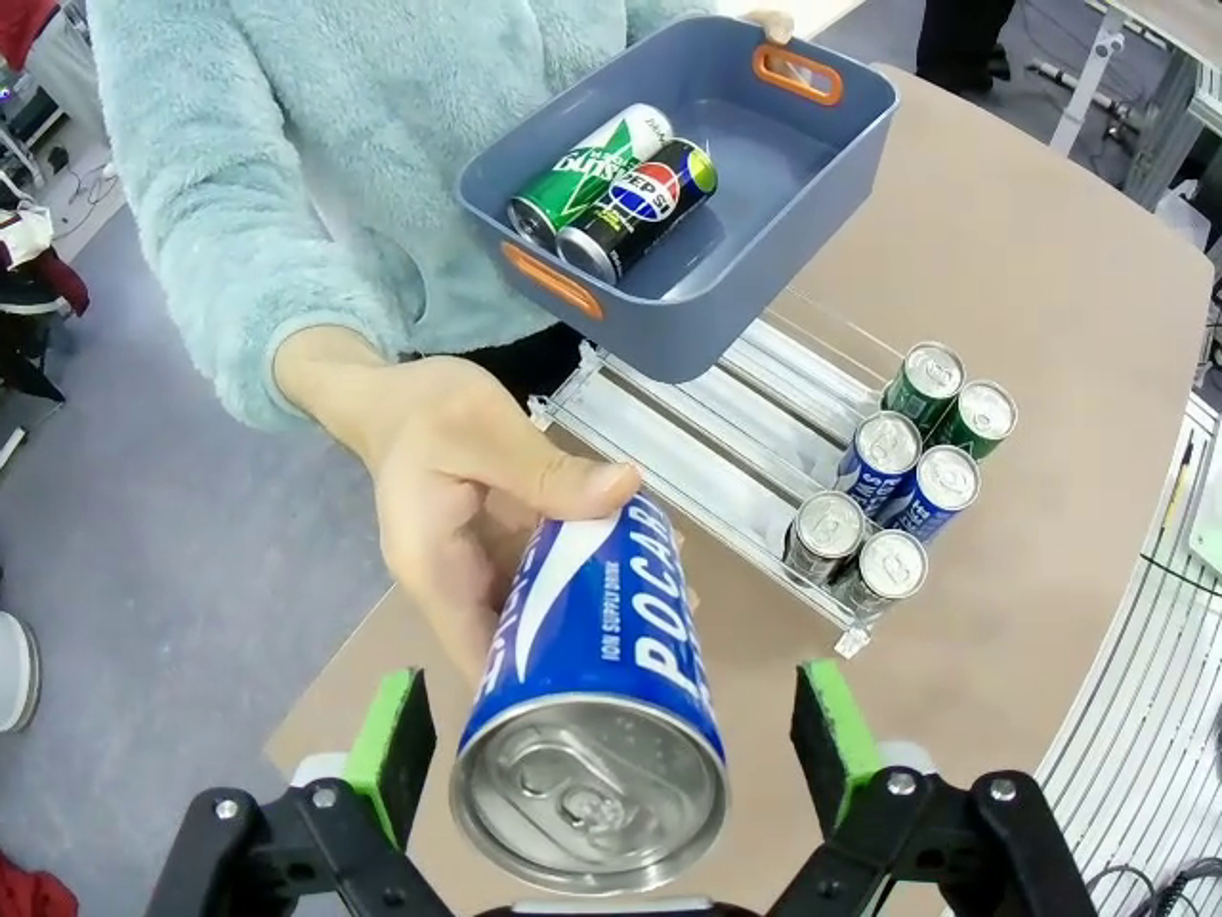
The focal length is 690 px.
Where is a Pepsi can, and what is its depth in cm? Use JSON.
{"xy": [646, 201], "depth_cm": 42.1}
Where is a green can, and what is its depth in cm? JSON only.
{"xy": [638, 132], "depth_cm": 44.7}
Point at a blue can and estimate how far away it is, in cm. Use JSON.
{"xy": [881, 457], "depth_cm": 48.5}
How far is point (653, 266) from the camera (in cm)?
45.2
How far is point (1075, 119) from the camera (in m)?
1.334
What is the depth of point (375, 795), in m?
0.100
